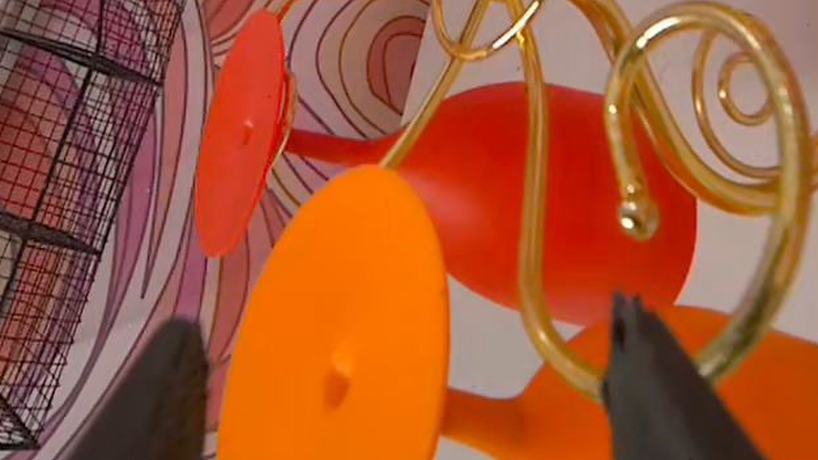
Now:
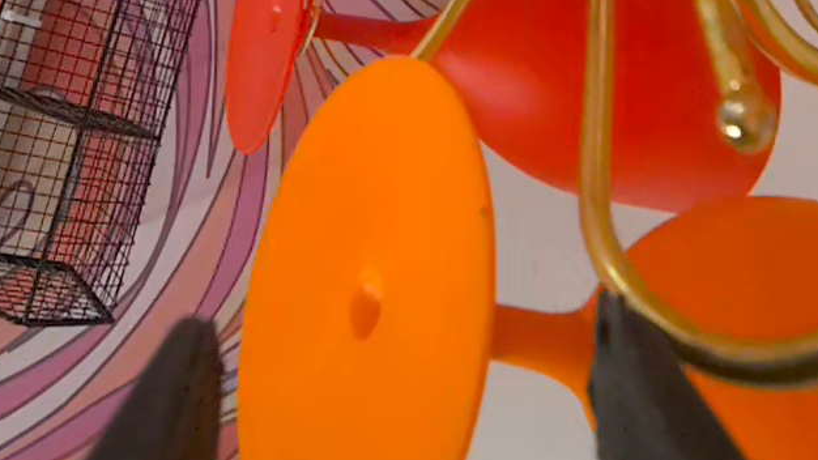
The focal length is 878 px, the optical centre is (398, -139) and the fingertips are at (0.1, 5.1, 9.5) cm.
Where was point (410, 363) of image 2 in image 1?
[373, 432]
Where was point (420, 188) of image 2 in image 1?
[389, 278]
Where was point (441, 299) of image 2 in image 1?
[403, 377]
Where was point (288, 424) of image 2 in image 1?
out of view
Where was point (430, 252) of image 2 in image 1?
[396, 335]
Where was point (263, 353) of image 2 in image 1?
[241, 422]
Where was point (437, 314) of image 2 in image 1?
[399, 389]
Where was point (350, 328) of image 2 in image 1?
[322, 401]
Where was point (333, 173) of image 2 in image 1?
[313, 262]
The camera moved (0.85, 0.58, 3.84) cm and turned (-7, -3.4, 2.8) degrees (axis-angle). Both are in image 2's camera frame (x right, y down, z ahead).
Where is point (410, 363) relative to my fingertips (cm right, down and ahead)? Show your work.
Match in image 1: (373, 432)
Lens distortion: small, but non-square pixels can throw off triangulation
Depth ≈ 13.3 cm
Right of the camera ≈ 0.2 cm
Down from the camera ≈ 7.1 cm
From the fingertips = (right, down, depth) - fingertips = (0.2, 7.1, 13.3) - (0.1, 5.1, 9.5) = (0.1, 2.0, 3.8) cm
Between the fingers? no
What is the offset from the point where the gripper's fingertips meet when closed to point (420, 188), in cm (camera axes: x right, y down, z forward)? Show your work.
Match in image 1: (389, 278)
Lens distortion: small
Without the rotation = (389, 278) rotated by (7, 3.4, -2.8) degrees = (457, 152)
Shift in x = 457 - 420 = 37 px
Pixels from centre = 457 - 398 = 59 px
Depth = (focal length × move right - pixels from centre × move ahead) / shift = (878 × 0.85 - 59 × 3.84) / 37 = (746.3 - 226.56) / 37 = 519.74 / 37 = 14.0 cm
Right of the camera ≈ 0.3 cm
Down from the camera ≈ 4.9 cm
From the fingertips = (right, down, depth) - fingertips = (0.3, 4.9, 14.0) - (0.1, 5.1, 9.5) = (0.2, -0.2, 4.5) cm
Between the fingers? no
